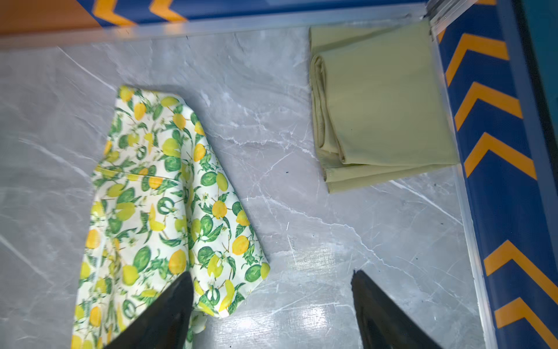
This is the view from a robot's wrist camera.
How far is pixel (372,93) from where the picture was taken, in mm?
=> 296mm or so.
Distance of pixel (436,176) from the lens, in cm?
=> 32cm or so.
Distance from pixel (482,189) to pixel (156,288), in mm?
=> Approximately 516mm.
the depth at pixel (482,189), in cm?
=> The camera is 34cm from pixel (482,189).
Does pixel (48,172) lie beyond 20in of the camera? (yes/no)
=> No.
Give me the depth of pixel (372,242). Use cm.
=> Estimated at 30cm.
